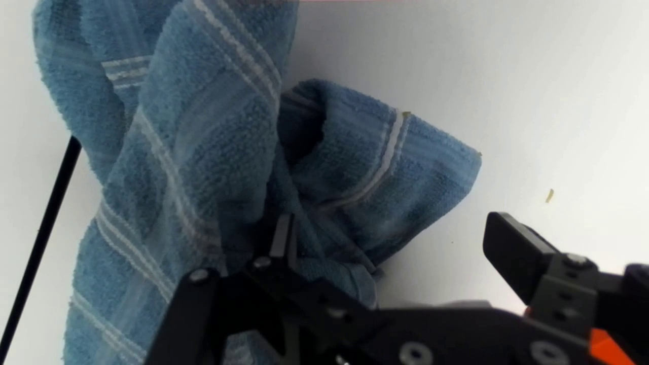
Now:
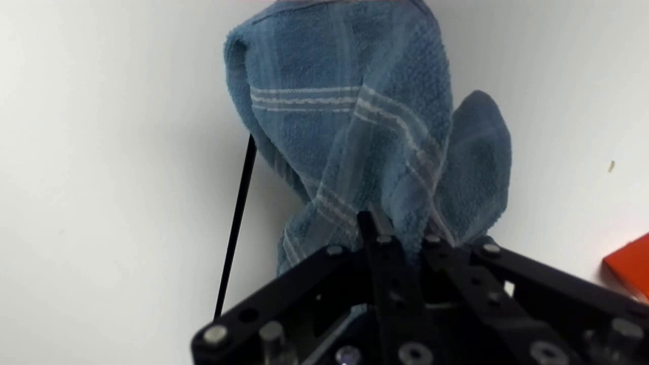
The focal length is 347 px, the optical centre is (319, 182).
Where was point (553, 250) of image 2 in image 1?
[476, 290]
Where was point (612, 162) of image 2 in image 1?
[551, 191]
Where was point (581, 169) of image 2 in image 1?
[518, 194]
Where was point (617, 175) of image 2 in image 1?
[554, 206]
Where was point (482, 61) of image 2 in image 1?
[428, 29]
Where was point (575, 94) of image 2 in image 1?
[524, 98]
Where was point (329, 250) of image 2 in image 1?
on the gripper
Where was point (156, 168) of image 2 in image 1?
out of view
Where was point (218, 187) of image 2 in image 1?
[35, 132]
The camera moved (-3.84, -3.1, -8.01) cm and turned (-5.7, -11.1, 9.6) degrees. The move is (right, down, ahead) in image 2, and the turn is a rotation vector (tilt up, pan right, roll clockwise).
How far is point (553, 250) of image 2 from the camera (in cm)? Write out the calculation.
Same point in image 1: (476, 290)
Lens distortion: small
With the camera's turn undone = (476, 290) rotated by (5.7, 11.1, -9.6) degrees = (576, 228)
Disparity in x = 576 - 553 = 23 px
Pixels from centre = 576 - 319 = 257 px
Depth = (focal length × move right - pixels from centre × move ahead) / disparity = (347 × (-3.84) - 257 × (-8.01)) / 23 = (-1332.48 - (-2058.57)) / 23 = 726.09 / 23 = 31.6 cm
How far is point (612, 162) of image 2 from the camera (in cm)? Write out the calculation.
Same point in image 1: (551, 191)
Lens distortion: small
With the camera's turn undone = (551, 191) rotated by (5.7, 11.1, -9.6) degrees = (662, 103)
Disparity in y = 103 - 162 = -59 px
Pixels from centre = 103 - 182 = -79 px
Depth = (focal length × move down - pixels from centre × move ahead) / disparity = (347 × (-3.1) - (-79) × (-8.01)) / (-59) = (-1075.7 - 632.79) / (-59) = -1708.49 / (-59) = 29.0 cm
